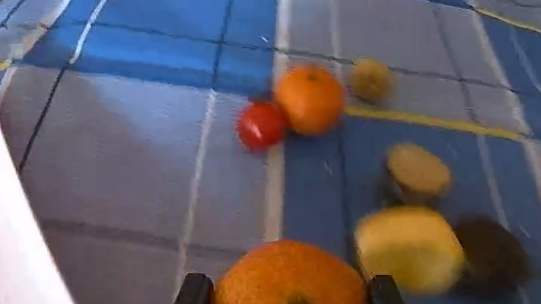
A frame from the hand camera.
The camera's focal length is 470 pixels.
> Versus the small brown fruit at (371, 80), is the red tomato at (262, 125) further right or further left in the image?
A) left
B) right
A
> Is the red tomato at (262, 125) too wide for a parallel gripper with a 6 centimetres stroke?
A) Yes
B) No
B
